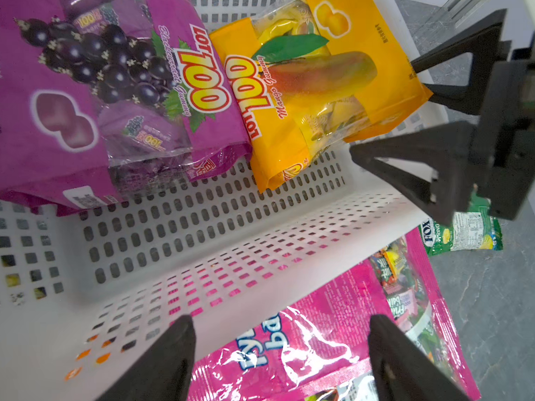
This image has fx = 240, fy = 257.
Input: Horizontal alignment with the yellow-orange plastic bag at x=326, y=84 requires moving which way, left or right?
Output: right
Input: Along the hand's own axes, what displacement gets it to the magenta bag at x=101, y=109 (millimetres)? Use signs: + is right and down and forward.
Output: [-112, -65, 95]
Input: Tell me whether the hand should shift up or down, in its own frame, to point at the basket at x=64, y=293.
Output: down
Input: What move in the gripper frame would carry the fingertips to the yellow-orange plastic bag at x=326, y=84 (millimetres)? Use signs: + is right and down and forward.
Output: [40, -75, 152]
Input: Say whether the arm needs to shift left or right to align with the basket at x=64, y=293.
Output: left
